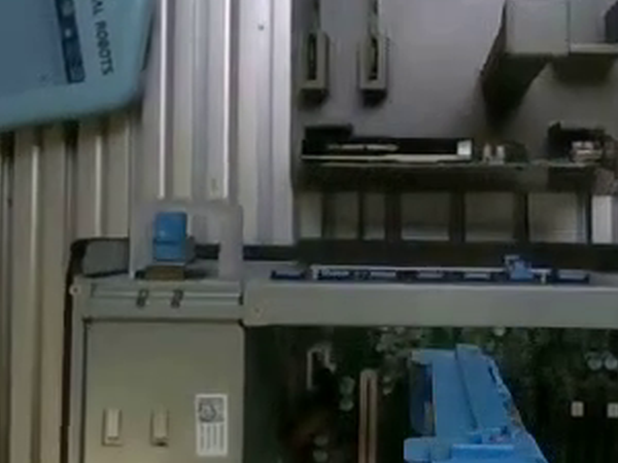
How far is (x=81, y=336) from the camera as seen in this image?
34.6 centimetres

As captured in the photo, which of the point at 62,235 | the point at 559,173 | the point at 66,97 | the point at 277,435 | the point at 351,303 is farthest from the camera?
the point at 62,235

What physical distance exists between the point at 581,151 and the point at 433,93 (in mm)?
109

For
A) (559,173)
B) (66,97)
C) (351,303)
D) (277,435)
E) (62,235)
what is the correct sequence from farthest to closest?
(62,235)
(66,97)
(559,173)
(277,435)
(351,303)

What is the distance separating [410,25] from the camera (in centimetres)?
48.6

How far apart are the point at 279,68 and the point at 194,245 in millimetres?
179

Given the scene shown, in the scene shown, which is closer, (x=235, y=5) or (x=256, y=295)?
(x=256, y=295)

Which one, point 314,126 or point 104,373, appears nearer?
point 104,373

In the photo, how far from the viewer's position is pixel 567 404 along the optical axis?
46.4 cm

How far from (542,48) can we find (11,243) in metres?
0.351

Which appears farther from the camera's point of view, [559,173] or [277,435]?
[559,173]

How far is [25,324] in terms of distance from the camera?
524 mm

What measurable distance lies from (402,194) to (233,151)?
10.7 centimetres

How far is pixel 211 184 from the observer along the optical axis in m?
0.508

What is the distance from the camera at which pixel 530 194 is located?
481 millimetres

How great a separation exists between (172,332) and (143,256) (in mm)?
41

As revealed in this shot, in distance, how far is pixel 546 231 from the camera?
0.480 m

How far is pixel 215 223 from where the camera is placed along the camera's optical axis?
1.209 ft

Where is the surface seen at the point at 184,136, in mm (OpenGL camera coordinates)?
(-75, 58, -511)

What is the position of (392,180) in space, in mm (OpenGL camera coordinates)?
(50, 31, -478)

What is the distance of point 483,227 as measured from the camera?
0.484 m

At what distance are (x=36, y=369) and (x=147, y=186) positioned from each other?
132mm

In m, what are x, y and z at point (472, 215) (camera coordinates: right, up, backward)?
(0.100, 0.010, -0.485)
